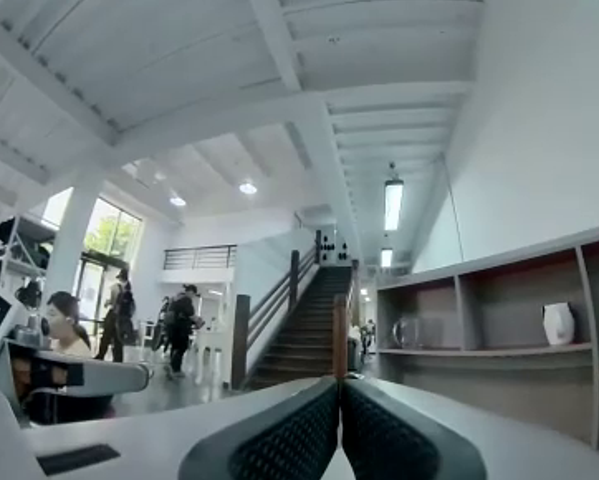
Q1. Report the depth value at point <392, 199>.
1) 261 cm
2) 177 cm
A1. 1)

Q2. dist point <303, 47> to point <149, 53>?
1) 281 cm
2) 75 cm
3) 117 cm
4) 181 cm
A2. 3)

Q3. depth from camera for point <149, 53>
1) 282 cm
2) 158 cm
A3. 2)

